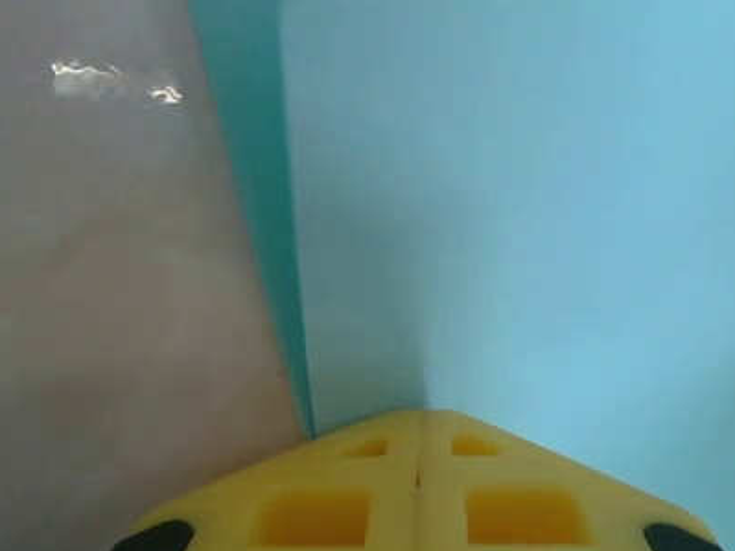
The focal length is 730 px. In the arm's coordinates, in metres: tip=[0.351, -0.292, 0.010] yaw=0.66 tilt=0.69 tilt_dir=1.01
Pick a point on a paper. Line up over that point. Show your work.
Paper: at (516, 137)
Spot straight below the gripper: (417, 445)
Gap right in the image ≈ 0.013 m
Gap up in the image ≈ 0.039 m
Image right, in the arm's axes = (cos(yaw), sin(yaw)) = (cos(0.66), sin(0.66)) = (0.790, 0.613)
Image up, in the arm's axes = (-sin(yaw), cos(yaw)) = (-0.613, 0.790)
Move = gap right × image right + gap up × image up = 0.013 × (0.790, 0.613) + 0.039 × (-0.613, 0.790) = (-0.014, 0.039) m
Goal = tip + move = (0.351, -0.292) + (-0.014, 0.039) = (0.337, -0.253) m
Distance to move = √((-0.014)² + 0.039²) = 0.041 m
Already lined up (within 0.02 m)? 0.041 ≥ 0.02, so no
